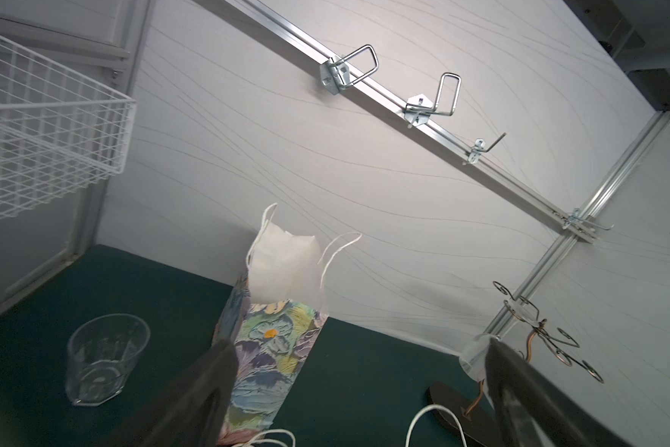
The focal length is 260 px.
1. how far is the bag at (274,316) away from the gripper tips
10.6 inches
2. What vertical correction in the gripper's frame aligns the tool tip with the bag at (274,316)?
6.9 inches down
